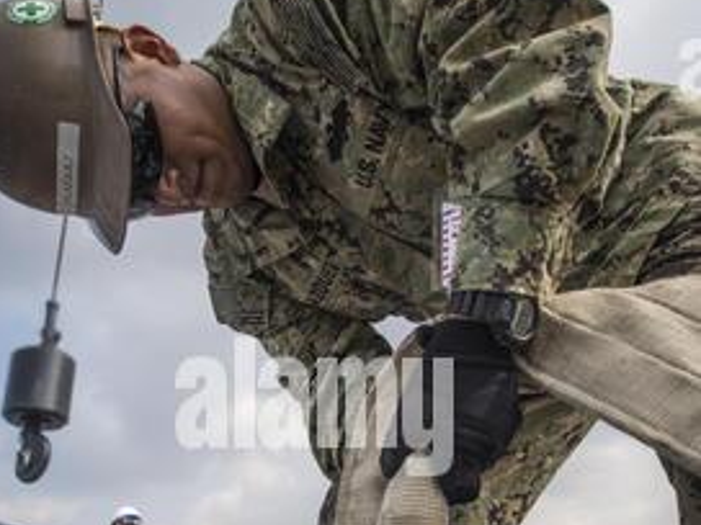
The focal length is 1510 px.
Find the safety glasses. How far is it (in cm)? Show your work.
Pixel: (140, 147)
Opposite edges: (119, 45), (150, 212)
Span in the image = sqrt((150 - 119)**2 + (212 - 45)**2) = 170 px
Actual span ~ 18.5 cm
Depth = focal length * actual span / span in the image = 1510 * 18.5 / 170 = 164.3 cm
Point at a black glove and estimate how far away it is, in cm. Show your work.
Pixel: (470, 405)
Opposite edges: (454, 503), (475, 322)
Span in the image = sqrt((475 - 454)**2 + (503 - 322)**2) = 182 px
Actual span ~ 15.4 cm
Depth = focal length * actual span / span in the image = 1510 * 15.4 / 182 = 127.8 cm
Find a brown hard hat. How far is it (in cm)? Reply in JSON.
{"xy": [42, 109], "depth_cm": 161.1}
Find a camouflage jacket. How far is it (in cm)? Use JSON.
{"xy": [405, 124], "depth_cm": 157.6}
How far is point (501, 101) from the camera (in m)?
1.361
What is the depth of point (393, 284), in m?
1.721
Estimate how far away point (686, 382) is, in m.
1.144
